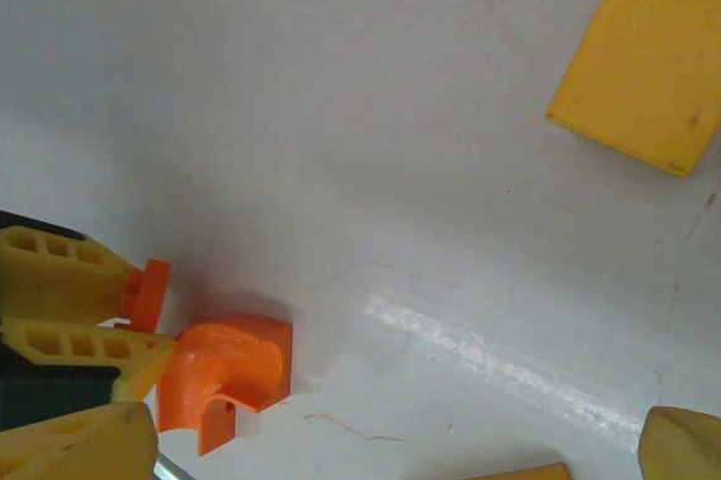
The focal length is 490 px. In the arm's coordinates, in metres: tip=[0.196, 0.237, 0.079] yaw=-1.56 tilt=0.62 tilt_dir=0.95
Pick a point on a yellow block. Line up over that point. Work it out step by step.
Yellow block: at (684, 25)
Where the gripper would land: (507, 341)
Error right in the image ~ 0.043 m
Error up in the image ~ 0.078 m
Image right, in the arm's axes = (cos(yaw), sin(yaw)) = (cos(-1.56), sin(-1.56)) = (0.011, -1.000)
Image up, in the arm's axes = (-sin(yaw), cos(yaw)) = (1.000, 0.011)
Move = error right * image right + error up * image up = 0.043 * (0.011, -1.000) + 0.078 * (1.000, 0.011) = (0.078, -0.042) m
Goal = tip + move = (0.196, 0.237) + (0.078, -0.042) = (0.274, 0.195) m
Length of the move = sqrt(0.078**2 + (-0.042)**2) = 0.089 m
Lined up before the move (within 0.02 m)? 0.089 >= 0.02, so no
